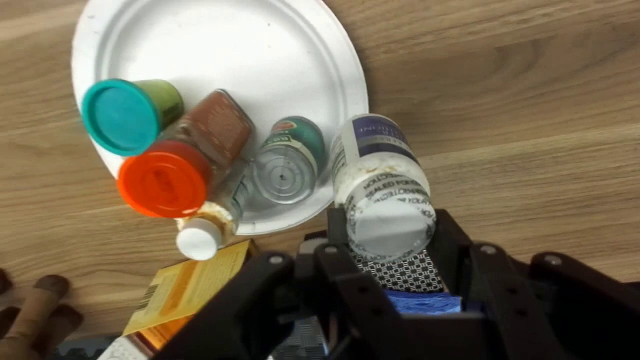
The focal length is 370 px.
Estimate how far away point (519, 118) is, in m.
0.285
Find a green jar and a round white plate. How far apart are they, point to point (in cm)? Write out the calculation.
Green jar: pixel (290, 160), depth ≈ 24.2 cm
Round white plate: pixel (240, 55), depth ≈ 27.1 cm
Difference across the image ≈ 8.9 cm
Depth difference = 27.1 - 24.2 = 2.9 cm
Total distance = √(difference across the image² + depth difference²) = √(8.9² + 2.9²) = 9.4 cm
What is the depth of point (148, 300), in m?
0.347
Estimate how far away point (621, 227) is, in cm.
33.0
